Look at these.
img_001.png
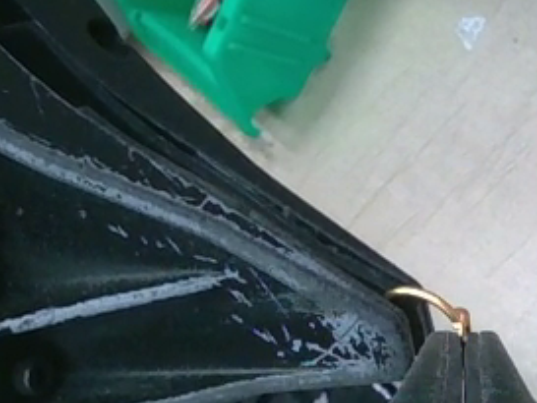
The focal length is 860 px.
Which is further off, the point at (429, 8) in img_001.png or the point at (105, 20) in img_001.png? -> the point at (429, 8) in img_001.png
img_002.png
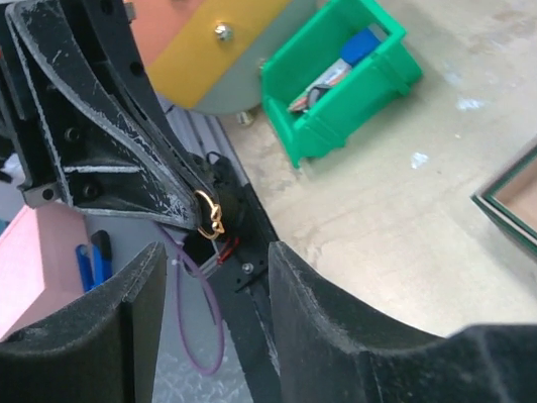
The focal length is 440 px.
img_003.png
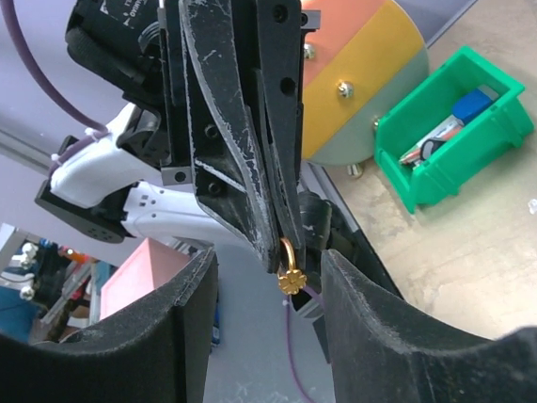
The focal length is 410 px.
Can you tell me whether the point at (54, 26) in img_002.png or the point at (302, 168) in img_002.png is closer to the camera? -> the point at (54, 26) in img_002.png
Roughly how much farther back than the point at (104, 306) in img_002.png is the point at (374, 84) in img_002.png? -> roughly 15.2 inches
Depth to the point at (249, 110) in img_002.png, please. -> roughly 25.8 inches
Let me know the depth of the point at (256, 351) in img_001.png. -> roughly 6.2 inches
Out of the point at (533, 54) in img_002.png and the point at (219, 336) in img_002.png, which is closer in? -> the point at (533, 54) in img_002.png
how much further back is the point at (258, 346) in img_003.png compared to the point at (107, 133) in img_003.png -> roughly 9.7 inches
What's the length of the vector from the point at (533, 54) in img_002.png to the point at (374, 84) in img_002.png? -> roughly 5.5 inches
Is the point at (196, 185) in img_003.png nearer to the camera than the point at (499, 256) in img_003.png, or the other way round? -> the point at (196, 185) in img_003.png
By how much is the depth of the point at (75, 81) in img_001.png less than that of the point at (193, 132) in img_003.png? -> 1.6 inches
